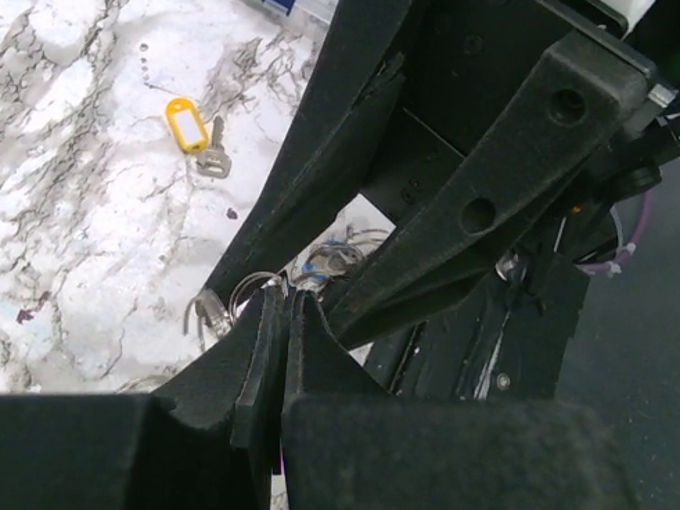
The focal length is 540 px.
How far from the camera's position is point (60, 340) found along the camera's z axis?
0.330 meters

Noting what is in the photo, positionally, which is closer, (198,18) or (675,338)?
(198,18)

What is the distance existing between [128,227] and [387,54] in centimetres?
27.9

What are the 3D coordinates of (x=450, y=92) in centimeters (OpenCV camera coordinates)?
(3.0, -4.5, 14.9)

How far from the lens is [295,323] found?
0.372ft

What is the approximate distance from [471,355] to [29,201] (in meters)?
0.341

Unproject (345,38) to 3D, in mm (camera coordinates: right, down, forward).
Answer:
(1, -57, 142)

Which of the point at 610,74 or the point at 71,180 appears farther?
the point at 71,180

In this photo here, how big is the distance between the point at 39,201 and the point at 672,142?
42.5 centimetres

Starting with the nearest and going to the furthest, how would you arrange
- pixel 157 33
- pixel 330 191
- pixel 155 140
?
1. pixel 330 191
2. pixel 155 140
3. pixel 157 33

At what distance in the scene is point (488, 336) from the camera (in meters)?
0.445

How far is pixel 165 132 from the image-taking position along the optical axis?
40.1cm

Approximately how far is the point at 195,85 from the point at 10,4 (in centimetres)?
14.9

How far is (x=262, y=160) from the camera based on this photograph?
0.423 metres

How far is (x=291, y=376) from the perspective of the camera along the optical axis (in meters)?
0.086

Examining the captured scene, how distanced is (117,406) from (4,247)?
0.362 metres

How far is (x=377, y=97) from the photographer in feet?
0.495

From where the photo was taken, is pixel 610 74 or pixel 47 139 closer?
pixel 610 74

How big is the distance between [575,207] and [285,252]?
385mm

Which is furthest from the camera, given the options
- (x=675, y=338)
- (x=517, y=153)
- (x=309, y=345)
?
(x=675, y=338)

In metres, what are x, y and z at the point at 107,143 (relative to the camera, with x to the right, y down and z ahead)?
(-0.169, -0.081, 0.381)

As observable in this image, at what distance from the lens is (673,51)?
216mm

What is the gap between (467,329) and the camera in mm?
443
